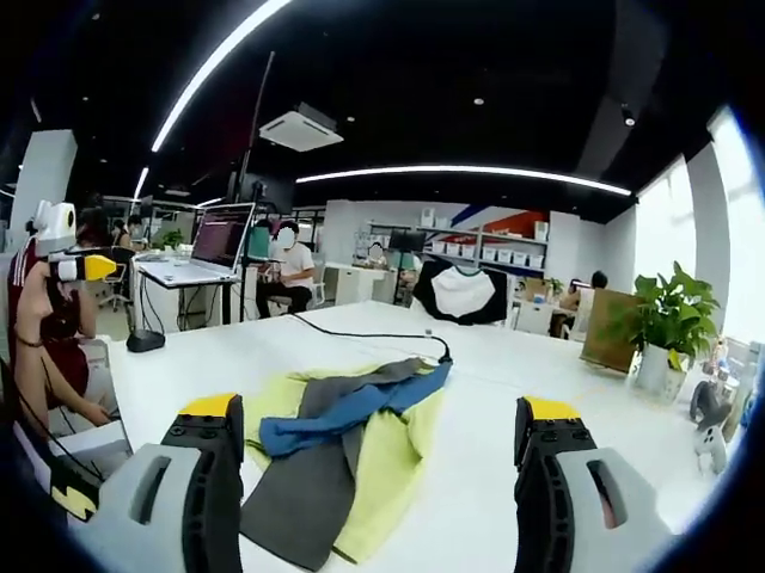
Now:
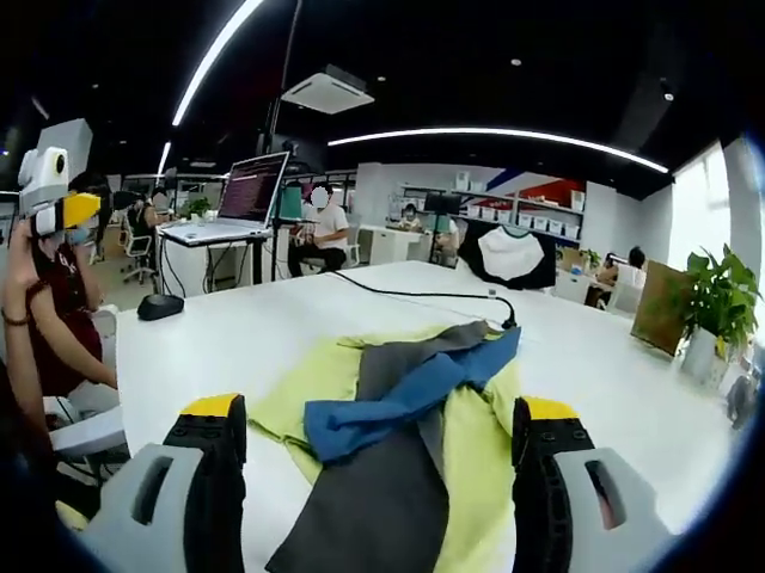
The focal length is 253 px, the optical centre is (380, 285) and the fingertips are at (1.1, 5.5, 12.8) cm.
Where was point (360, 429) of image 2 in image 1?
[297, 436]
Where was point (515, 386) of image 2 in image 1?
[437, 410]
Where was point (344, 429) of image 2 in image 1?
[286, 435]
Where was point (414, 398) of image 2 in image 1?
[341, 417]
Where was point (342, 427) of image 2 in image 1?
[284, 434]
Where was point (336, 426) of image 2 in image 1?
[280, 433]
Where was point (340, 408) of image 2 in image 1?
[284, 422]
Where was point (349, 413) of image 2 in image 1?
[291, 425]
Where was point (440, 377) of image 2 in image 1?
[366, 403]
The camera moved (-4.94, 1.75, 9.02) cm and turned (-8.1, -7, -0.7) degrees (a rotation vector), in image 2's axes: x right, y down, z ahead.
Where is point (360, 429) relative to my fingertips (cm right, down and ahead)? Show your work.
Same point in image 1: (297, 436)
Lens distortion: too large to triangulate
Depth by eye ≈ 18.7 cm
Right of the camera ≈ -1.7 cm
Down from the camera ≈ 12.1 cm
From the fingertips = (right, down, depth) − fingertips = (-1.7, 12.1, 18.7) − (1.1, 5.5, 12.8) = (-2.8, 6.6, 5.9) cm
Would closing now pinch that exact spot? no
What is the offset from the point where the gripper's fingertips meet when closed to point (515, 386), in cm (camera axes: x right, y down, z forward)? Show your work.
Same point in image 1: (437, 410)
Lens distortion: too large to triangulate
Depth by eye ≈ 27.8 cm
Right of the camera ≈ 17.8 cm
Down from the camera ≈ 13.3 cm
From the fingertips = (right, down, depth) − fingertips = (17.8, 13.3, 27.8) − (1.1, 5.5, 12.8) = (16.7, 7.8, 15.0) cm
Would closing now pinch that exact spot? no
